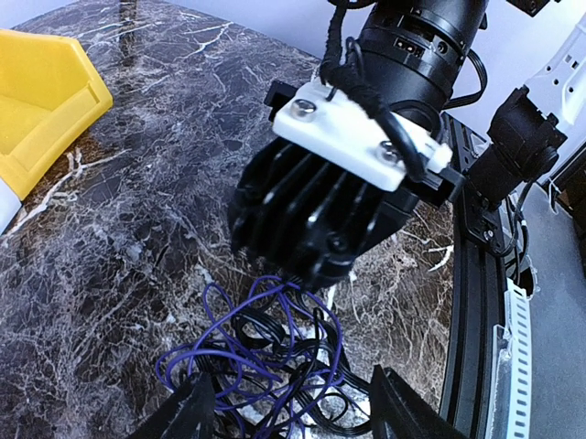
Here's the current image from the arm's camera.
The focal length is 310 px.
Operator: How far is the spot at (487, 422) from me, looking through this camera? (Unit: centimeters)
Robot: 18.5
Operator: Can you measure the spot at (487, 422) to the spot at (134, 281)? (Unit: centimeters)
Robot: 29.2
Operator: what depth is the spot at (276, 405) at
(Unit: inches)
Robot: 6.2
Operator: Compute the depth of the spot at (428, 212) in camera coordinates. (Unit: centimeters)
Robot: 30.9
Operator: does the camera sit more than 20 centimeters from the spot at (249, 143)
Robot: Yes.
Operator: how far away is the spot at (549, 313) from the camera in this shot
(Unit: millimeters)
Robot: 285
